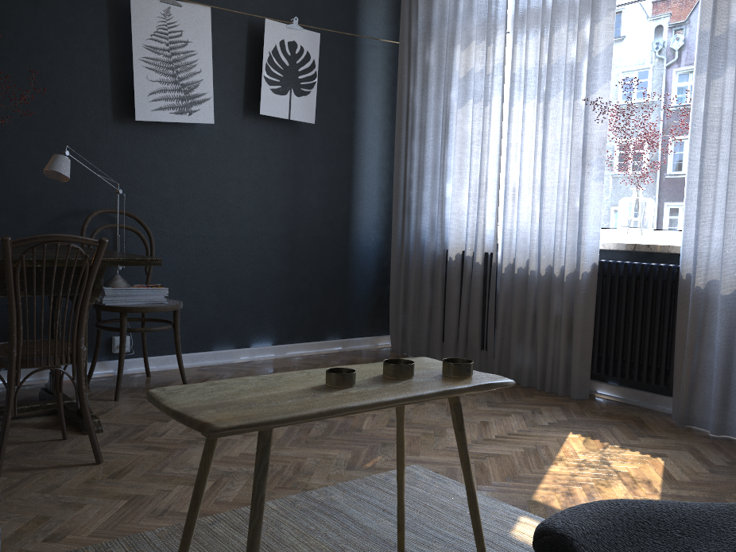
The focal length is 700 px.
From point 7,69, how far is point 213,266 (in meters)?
1.50

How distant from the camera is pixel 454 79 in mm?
4462

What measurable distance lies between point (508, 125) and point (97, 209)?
7.63 feet

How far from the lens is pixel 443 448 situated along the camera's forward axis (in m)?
2.82

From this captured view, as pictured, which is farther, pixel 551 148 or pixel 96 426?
pixel 551 148

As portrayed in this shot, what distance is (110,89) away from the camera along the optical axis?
3800 millimetres

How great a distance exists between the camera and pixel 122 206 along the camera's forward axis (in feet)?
12.8

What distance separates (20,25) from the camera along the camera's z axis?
350cm

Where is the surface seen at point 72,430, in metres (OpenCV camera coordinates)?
(-1.21, 0.63, 2.86)

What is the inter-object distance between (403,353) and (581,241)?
165 cm

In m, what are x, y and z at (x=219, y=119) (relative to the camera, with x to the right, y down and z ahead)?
(-0.89, -0.94, 4.21)

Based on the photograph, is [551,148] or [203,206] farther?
[203,206]

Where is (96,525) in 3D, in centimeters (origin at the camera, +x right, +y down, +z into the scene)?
(-77, 71, 200)

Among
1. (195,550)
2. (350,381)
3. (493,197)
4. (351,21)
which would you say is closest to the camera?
(350,381)

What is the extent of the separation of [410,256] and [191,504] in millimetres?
3421

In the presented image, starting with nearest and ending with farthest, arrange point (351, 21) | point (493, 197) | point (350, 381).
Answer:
point (350, 381)
point (493, 197)
point (351, 21)

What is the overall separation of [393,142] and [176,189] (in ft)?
5.58

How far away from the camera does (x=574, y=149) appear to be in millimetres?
3682

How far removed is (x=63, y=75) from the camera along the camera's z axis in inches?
143

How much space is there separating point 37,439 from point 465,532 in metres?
1.73

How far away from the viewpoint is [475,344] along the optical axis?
429 cm

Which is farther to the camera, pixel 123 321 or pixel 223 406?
pixel 123 321

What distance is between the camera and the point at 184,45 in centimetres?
394
